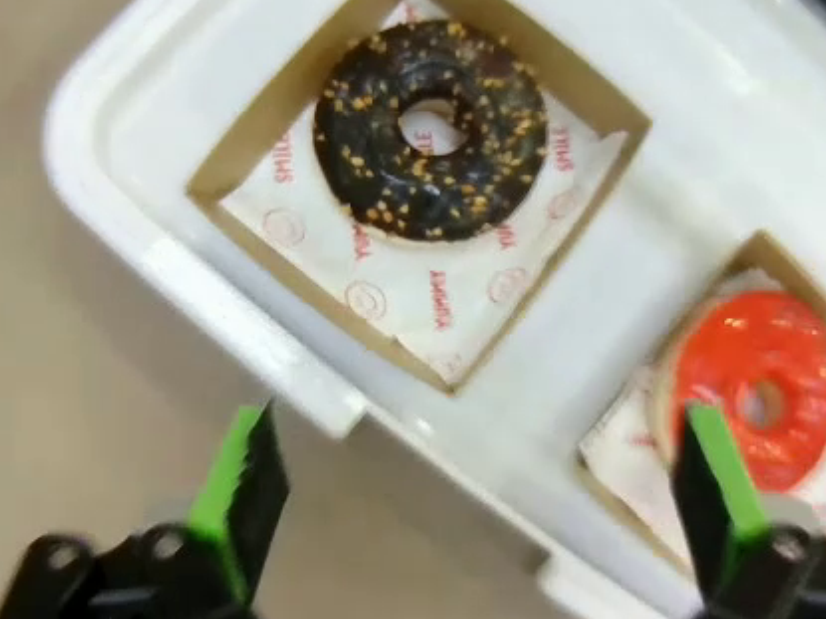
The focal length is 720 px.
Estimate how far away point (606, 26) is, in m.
0.327
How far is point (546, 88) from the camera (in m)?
0.308
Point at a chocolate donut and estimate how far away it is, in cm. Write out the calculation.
Position in the image: (414, 196)
Edge pixels: (313, 130), (546, 130)
Span in the image = 546 - 313 = 233 px
True span ≈ 9.0 cm
Distance = focal length * true span / span in the image = 720 * 9.0 / 233 = 27.8 cm
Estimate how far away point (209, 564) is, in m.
0.088
